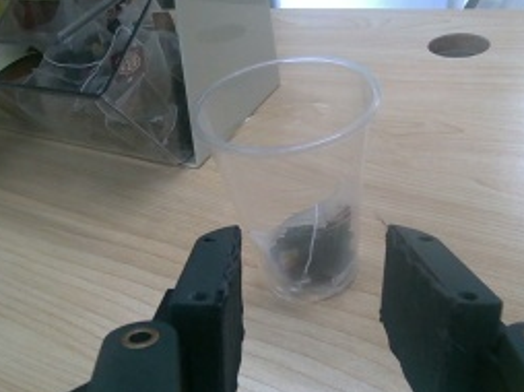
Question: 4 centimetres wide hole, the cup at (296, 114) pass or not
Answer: no

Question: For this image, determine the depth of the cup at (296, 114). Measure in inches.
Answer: 8.1 inches

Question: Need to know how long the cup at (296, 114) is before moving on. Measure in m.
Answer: 0.093 metres

